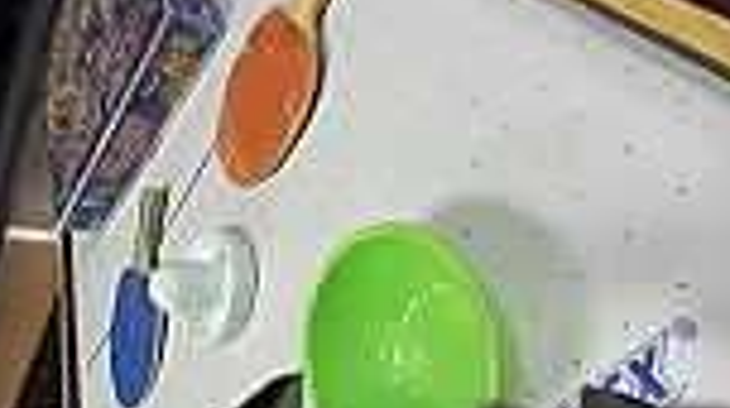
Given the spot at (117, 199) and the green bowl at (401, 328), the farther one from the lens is the spot at (117, 199).
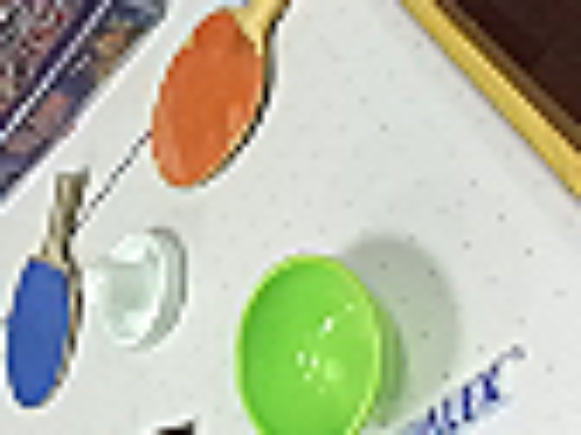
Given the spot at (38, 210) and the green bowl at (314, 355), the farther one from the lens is the spot at (38, 210).
